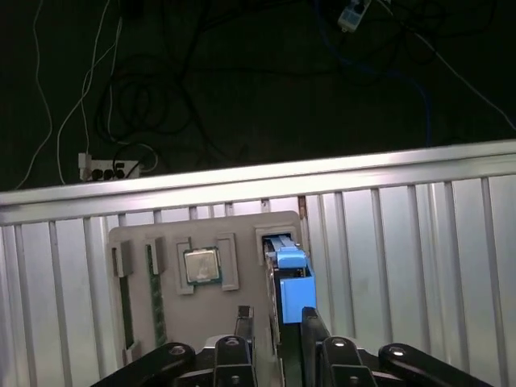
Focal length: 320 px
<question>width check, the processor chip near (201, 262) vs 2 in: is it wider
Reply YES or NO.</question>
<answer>NO</answer>
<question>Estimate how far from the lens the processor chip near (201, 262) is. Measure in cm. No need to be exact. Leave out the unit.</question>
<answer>33</answer>
